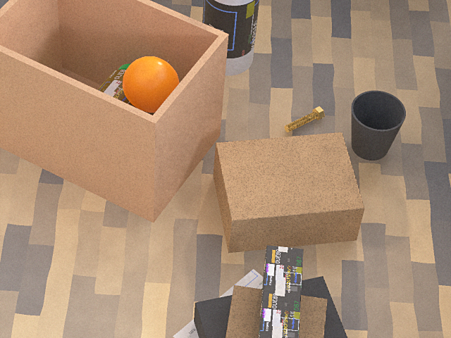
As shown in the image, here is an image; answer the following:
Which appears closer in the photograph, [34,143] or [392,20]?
[34,143]

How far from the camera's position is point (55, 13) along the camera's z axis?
1.76 m

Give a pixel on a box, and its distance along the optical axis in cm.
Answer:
(287, 191), 162.5 cm

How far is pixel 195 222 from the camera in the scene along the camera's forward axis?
1679 mm

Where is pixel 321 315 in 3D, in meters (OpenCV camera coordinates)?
(0.124, 0.189, 1.473)

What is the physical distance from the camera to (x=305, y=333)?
1454 mm

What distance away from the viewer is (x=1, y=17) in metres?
1.62

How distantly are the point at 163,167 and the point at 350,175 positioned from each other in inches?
10.73

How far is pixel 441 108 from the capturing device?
6.090 ft

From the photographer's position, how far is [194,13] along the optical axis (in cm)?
196.4

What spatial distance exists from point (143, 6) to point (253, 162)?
277mm

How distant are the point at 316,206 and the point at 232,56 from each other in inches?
13.69

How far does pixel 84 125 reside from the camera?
1.59 metres

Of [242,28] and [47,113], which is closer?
[47,113]

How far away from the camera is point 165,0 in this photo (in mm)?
1980

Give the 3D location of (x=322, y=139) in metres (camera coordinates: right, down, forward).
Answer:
(0.144, -0.043, 1.692)

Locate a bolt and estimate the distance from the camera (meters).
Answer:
[306,119], 1.803 meters

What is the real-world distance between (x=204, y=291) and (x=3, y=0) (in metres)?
0.68

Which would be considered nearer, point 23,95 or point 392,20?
point 23,95
